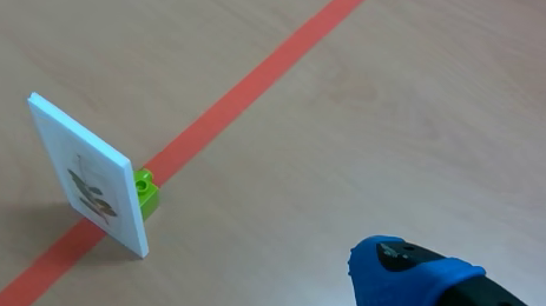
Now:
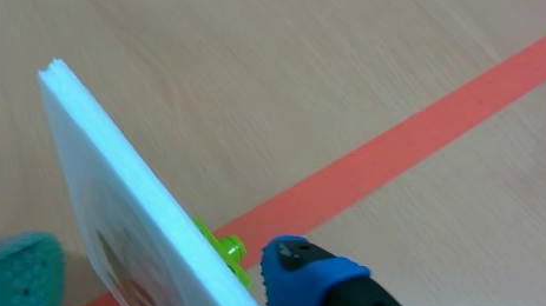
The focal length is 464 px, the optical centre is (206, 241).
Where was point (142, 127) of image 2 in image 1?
[80, 125]
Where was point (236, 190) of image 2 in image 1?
[143, 147]
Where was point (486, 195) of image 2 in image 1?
[290, 115]
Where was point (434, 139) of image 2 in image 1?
[255, 90]
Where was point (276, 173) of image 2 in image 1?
[164, 132]
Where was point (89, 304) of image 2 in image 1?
[74, 226]
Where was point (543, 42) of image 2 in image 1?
[315, 16]
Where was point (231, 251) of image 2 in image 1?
[144, 176]
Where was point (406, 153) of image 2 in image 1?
[239, 102]
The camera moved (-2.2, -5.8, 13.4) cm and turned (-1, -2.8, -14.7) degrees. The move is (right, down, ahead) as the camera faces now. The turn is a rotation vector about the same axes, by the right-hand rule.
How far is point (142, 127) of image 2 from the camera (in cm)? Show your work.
In image 1: (80, 125)
Lens distortion: small
Corrected for the turn = (80, 125) rotated by (1, 2.8, 14.7) degrees = (137, 92)
Disparity in y = 92 - 127 = -35 px
Pixels from centre = 92 - 241 = -149 px
Depth = (focal length * move down - pixels from centre * move ahead) / disparity = (464 * (-5.8) - (-149) * 13.4) / (-35) = (-2691.2 - (-1996.6)) / (-35) = -694.6 / (-35) = 19.8 cm
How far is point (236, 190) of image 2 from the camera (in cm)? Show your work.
In image 1: (143, 147)
Lens distortion: small
Corrected for the turn = (143, 147) rotated by (1, 2.8, 14.7) degrees = (192, 129)
Disparity in y = 129 - 190 = -61 px
Pixels from centre = 129 - 241 = -112 px
Depth = (focal length * move down - pixels from centre * move ahead) / disparity = (464 * (-5.8) - (-112) * 13.4) / (-61) = (-2691.2 - (-1500.8)) / (-61) = -1190.4 / (-61) = 19.5 cm
